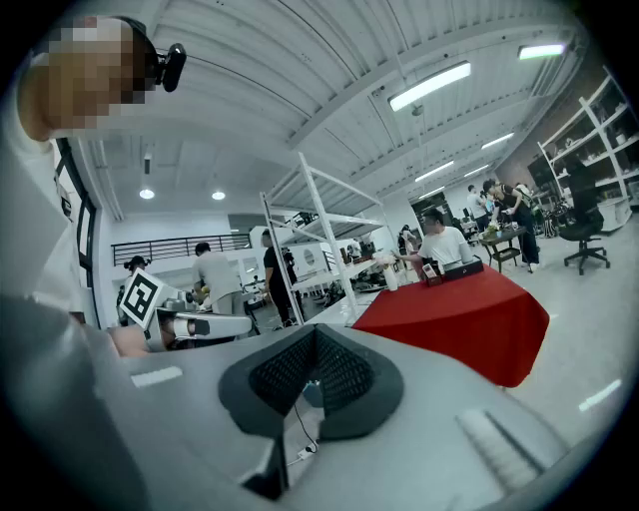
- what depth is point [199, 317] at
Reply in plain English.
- Maybe 0.5 ft.
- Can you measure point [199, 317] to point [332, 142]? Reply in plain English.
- roughly 9.0 ft
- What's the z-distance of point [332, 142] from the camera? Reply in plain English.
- Looks like 7.1 ft.
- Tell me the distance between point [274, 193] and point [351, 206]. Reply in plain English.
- 4.5 ft
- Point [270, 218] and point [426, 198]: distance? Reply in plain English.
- Approximately 19.3 ft.
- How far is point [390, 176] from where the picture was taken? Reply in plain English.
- I'd estimate 12.5 ft.
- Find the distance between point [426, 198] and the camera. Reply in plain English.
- Around 15.5 ft.
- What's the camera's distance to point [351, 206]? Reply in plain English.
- Around 7.6 ft.
